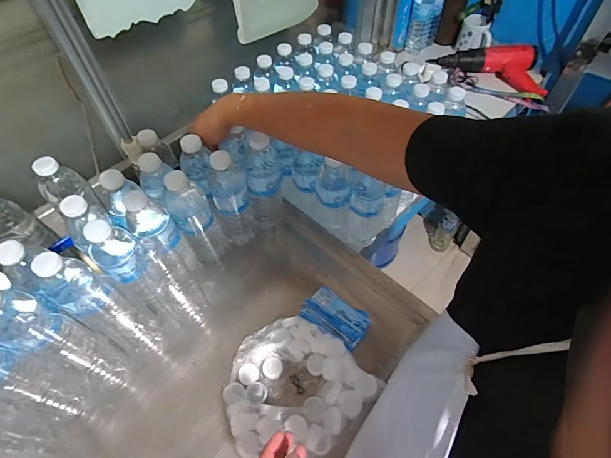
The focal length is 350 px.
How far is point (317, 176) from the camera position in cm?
63.5

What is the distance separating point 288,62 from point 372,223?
411 mm

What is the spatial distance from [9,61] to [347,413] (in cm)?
88.5

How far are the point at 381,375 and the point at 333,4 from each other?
1.163m

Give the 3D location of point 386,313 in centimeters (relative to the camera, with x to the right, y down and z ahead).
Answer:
(13.6, 14.2, 59.2)

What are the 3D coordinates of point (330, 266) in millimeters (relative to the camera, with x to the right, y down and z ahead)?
(47, 71, 658)

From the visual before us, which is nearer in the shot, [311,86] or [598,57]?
[311,86]

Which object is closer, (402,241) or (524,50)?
(524,50)

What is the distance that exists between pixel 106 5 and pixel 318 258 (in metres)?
0.537

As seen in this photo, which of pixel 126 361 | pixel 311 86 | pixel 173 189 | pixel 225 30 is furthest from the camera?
pixel 225 30

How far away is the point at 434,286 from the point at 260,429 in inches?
55.17

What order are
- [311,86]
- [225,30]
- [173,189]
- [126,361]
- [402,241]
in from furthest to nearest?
[402,241] > [225,30] > [311,86] > [126,361] > [173,189]

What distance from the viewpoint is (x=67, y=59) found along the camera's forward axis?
1.875ft

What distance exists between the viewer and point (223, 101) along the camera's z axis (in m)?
0.529

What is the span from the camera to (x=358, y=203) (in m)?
0.613

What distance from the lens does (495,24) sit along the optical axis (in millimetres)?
1029

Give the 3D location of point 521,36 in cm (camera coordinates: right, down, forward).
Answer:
(62.0, -55.2, 101.3)

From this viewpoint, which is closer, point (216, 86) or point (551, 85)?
point (216, 86)

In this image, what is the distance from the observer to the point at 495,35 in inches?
41.18

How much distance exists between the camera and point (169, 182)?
50.3cm

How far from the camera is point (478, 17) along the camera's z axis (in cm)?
104.9

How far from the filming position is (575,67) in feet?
3.078

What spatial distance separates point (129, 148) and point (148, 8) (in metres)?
0.240
